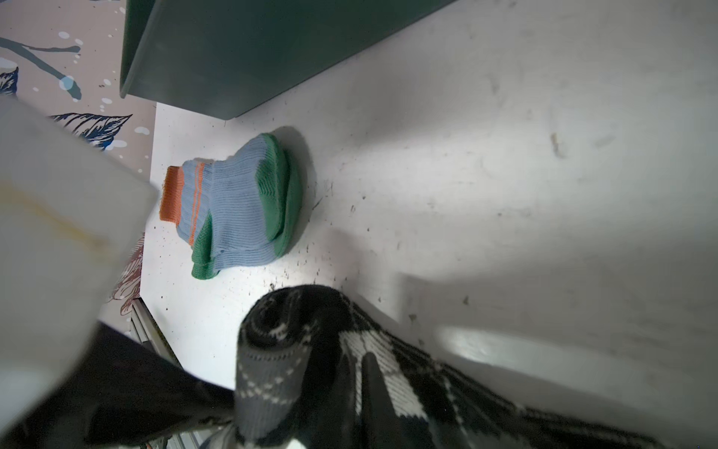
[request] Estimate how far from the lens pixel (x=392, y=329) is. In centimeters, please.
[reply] 11.8 cm
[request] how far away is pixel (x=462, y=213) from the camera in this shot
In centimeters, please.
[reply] 9.8 cm
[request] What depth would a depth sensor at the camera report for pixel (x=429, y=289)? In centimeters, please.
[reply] 10.6 cm
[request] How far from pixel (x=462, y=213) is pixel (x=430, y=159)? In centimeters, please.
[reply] 2.6 cm
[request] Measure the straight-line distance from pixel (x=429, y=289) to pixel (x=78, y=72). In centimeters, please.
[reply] 80.9 cm
